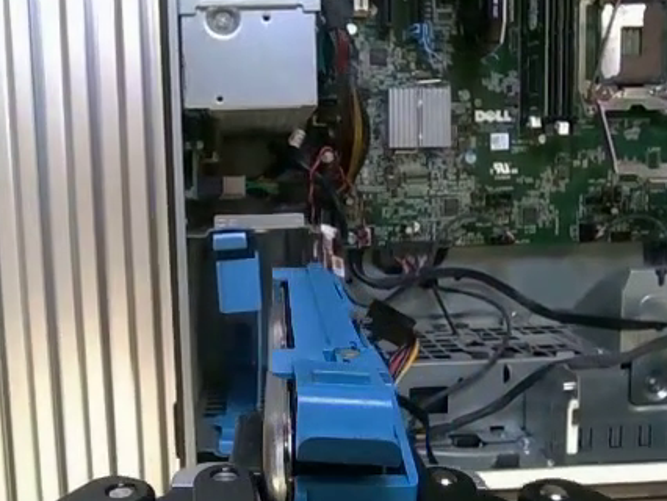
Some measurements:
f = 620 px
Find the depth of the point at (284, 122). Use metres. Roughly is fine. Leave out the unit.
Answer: 0.34
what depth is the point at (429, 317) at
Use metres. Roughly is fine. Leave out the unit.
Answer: 0.47
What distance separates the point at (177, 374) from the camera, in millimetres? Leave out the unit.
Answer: 287
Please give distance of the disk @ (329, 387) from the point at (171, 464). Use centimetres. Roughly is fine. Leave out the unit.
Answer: 39
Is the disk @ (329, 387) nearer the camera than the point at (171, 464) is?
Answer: Yes.
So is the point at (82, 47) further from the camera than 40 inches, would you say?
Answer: No.
